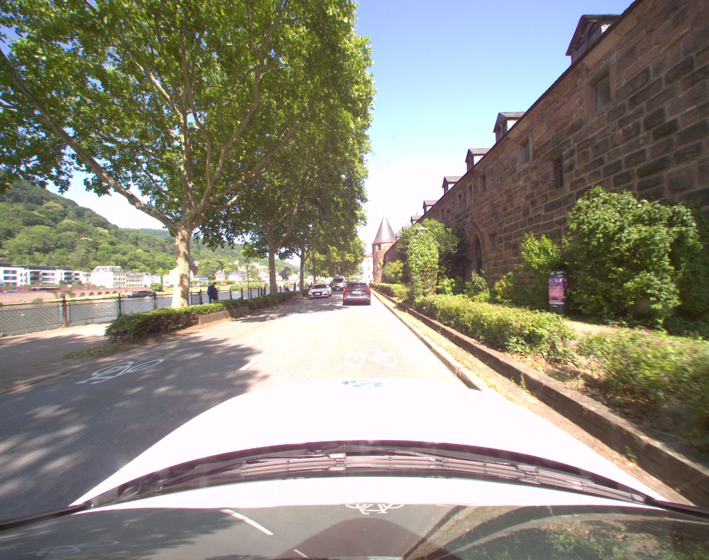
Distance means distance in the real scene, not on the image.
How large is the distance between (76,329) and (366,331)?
11.6m

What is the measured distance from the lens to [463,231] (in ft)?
66.5

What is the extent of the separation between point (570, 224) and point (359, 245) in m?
71.1

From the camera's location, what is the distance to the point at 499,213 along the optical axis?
15679 mm

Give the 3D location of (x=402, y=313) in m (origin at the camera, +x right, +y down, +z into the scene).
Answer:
(1.77, 1.41, 10.82)

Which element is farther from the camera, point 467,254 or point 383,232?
point 383,232

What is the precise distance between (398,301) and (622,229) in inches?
378

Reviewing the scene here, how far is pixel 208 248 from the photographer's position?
2897cm

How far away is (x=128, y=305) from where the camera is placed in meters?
13.5

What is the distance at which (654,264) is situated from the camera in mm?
6031

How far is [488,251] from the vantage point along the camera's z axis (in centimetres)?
1716

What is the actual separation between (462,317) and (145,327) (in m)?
8.60

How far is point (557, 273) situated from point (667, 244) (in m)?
2.54

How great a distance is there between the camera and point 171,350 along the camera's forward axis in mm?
6611

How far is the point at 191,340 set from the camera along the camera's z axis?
25.1 ft

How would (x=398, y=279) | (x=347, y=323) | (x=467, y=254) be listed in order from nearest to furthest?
(x=347, y=323) < (x=467, y=254) < (x=398, y=279)

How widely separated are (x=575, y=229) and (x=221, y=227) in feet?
87.7

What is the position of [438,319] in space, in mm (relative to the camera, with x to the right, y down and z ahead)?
(2279, 1162, 7641)

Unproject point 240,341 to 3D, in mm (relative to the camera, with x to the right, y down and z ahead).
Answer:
(-3197, 1674, 7123)

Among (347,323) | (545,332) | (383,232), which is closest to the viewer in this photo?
(545,332)

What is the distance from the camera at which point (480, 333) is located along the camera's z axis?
16.4 feet
